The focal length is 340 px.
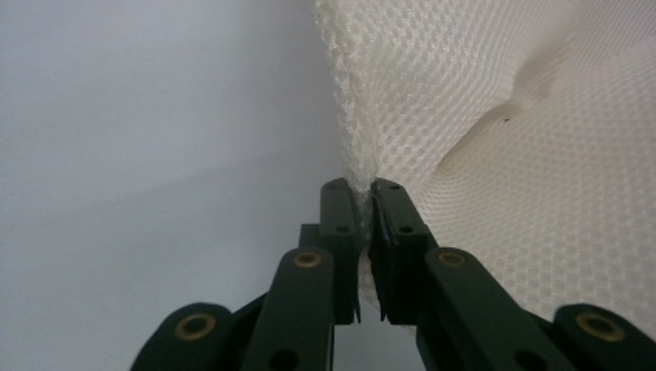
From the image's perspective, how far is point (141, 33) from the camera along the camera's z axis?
170mm

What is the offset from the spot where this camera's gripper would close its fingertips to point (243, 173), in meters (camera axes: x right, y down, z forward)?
(-0.051, -0.013, 0.051)

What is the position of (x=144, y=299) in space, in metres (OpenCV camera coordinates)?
(-0.079, 0.049, 0.144)

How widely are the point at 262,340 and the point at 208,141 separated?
5.15 inches

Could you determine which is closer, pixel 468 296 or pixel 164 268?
pixel 468 296

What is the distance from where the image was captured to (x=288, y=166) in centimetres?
17.1

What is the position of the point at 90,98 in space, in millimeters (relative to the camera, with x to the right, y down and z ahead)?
(-112, -41, 157)

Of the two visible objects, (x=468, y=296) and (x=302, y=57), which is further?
(x=302, y=57)

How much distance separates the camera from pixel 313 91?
0.184 meters

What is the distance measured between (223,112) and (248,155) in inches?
1.00

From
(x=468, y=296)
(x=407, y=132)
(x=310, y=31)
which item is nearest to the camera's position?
(x=468, y=296)

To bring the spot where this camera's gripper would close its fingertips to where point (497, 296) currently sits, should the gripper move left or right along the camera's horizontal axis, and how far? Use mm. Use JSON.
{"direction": "right", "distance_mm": 21}

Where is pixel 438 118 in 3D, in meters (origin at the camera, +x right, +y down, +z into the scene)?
(0.052, -0.032, 0.157)

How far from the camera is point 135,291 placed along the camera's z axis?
14.4 cm

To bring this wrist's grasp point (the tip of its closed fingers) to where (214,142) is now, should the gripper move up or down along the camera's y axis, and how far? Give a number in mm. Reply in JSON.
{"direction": "up", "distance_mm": 28}

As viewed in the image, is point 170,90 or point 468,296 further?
point 170,90

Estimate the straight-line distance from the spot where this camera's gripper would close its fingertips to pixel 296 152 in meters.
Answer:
0.070

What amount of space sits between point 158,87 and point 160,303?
0.336ft

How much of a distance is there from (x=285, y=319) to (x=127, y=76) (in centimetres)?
16.0

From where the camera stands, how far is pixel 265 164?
0.168 metres

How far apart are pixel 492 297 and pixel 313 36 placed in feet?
0.581

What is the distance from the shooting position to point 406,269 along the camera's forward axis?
78 mm

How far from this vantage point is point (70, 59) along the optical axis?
6.23 inches

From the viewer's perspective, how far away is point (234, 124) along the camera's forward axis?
168 mm

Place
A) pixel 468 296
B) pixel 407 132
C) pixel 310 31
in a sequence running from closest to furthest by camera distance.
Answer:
pixel 468 296, pixel 407 132, pixel 310 31

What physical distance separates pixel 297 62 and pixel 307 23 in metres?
0.030

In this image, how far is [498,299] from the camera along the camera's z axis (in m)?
0.060
